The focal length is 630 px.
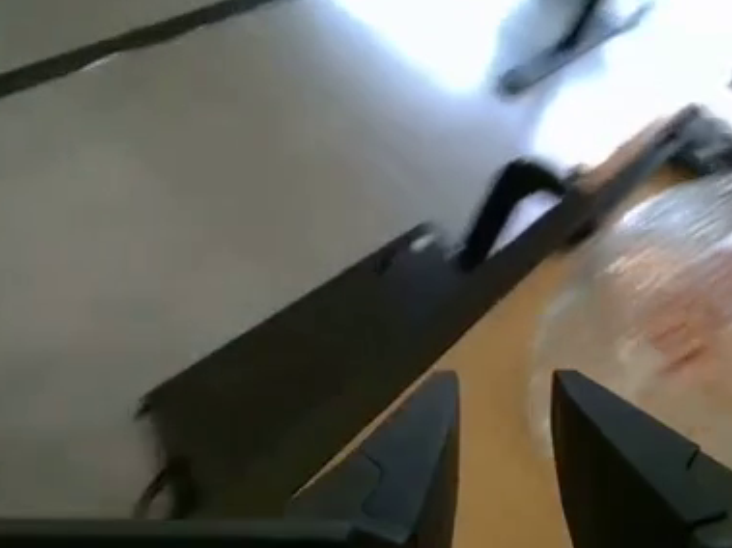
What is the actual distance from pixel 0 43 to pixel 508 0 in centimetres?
158.7

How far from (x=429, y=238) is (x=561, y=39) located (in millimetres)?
1633

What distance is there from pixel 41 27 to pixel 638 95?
179.3cm

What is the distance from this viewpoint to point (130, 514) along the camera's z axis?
1040mm

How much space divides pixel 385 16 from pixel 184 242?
1.082 m

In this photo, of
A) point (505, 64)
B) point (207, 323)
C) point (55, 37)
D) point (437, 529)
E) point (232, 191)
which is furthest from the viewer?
point (505, 64)

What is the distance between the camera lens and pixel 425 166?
1.660 metres

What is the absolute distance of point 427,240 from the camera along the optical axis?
33.68 inches

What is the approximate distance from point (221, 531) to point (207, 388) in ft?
2.204

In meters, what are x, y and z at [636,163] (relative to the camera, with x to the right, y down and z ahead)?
(0.220, -0.090, 0.486)

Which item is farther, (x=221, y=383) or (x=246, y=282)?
(x=246, y=282)

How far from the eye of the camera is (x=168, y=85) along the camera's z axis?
1.634 metres

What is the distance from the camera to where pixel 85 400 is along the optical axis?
44.88 inches

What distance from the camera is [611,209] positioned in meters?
0.448

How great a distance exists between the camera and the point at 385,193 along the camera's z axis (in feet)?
5.160

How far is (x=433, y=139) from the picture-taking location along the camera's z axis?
1.730 m

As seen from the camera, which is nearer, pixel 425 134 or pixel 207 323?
pixel 207 323

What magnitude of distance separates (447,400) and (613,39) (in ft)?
8.264

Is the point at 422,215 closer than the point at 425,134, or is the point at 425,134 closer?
the point at 422,215

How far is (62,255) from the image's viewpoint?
1299 millimetres

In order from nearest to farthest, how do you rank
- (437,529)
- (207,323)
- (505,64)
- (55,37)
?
(437,529) → (207,323) → (55,37) → (505,64)

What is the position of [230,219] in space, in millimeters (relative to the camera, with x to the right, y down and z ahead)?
(-293, -121, 1434)

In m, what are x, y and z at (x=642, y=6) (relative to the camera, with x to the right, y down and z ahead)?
(1.109, -1.077, 2.404)
